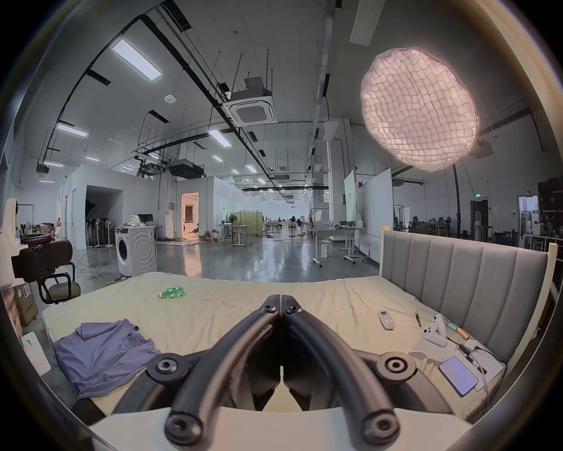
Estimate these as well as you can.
From the lens, the spot at (347, 142) is about 5.84 metres away.
The 3D distance between the spot at (345, 326) and the spot at (339, 310) comes to 0.13 metres.
In this image, the spot at (307, 214) is behind the spot at (339, 310) by roughly 6.68 metres.
The spot at (345, 326) is at a depth of 0.59 metres.
The spot at (353, 189) has a depth from the camera of 3.89 metres.
